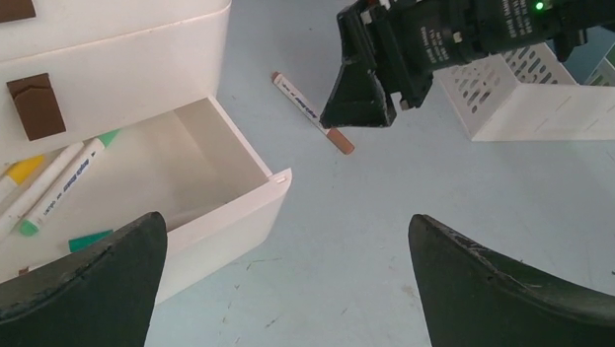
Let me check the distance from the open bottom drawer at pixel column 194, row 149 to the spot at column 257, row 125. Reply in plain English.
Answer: As the crow flies, the open bottom drawer at pixel column 194, row 149 to the spot at column 257, row 125 is 2.9 inches.
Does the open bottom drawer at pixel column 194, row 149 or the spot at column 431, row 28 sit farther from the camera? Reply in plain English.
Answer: Of the open bottom drawer at pixel column 194, row 149 and the spot at column 431, row 28, the one with the larger depth is the open bottom drawer at pixel column 194, row 149.
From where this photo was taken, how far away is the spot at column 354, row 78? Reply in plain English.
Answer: Seen from the camera, the spot at column 354, row 78 lies at a depth of 13.9 inches.
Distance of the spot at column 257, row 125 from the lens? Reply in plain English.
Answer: The scene depth at the spot at column 257, row 125 is 16.7 inches.
